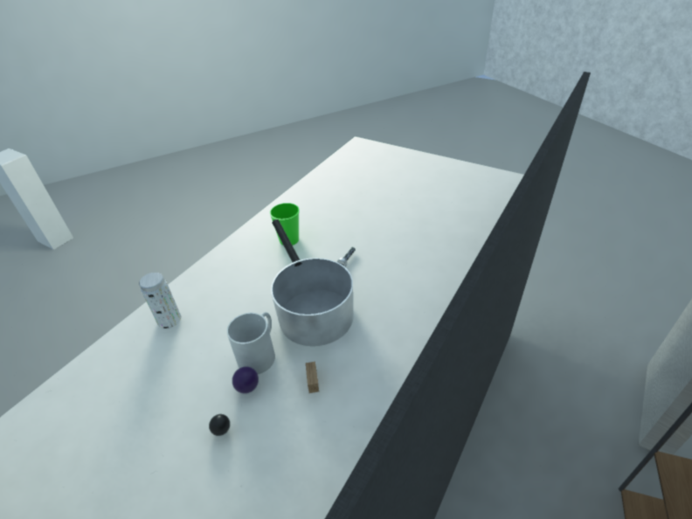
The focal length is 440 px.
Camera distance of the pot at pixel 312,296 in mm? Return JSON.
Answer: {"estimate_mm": 1194}
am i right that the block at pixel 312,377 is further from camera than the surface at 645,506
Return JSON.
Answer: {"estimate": false}
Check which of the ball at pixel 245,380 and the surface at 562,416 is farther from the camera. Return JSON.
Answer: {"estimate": "surface at 562,416"}
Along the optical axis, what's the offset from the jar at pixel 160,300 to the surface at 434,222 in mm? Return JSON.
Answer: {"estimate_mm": 362}
